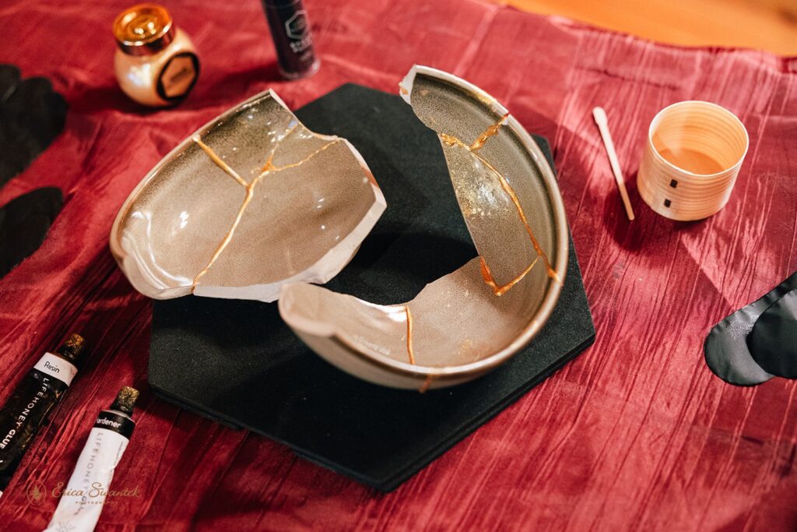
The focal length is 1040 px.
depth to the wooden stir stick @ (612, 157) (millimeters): 645
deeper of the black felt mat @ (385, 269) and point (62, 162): point (62, 162)
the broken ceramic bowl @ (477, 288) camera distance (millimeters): 565
